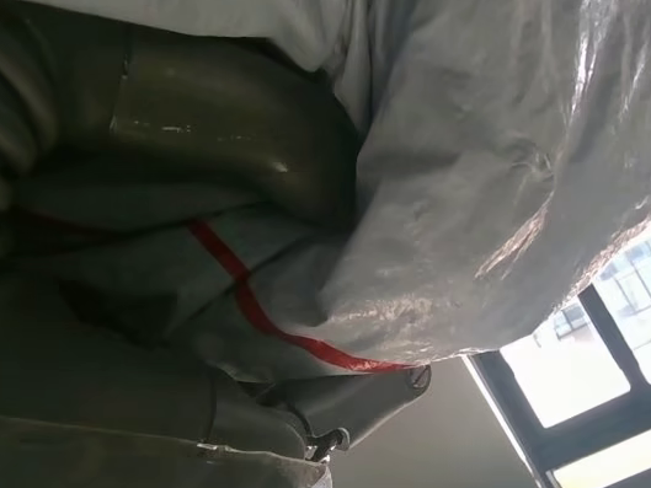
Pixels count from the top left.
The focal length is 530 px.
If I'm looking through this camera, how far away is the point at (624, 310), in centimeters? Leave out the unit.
256.4
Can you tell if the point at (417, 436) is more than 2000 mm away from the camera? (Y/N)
Y
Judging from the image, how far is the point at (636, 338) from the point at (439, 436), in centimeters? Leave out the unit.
113.4
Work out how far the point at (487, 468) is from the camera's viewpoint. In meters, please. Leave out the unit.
2.500
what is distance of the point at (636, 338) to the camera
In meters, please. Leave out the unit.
2.543
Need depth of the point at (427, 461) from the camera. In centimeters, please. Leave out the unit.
260.6
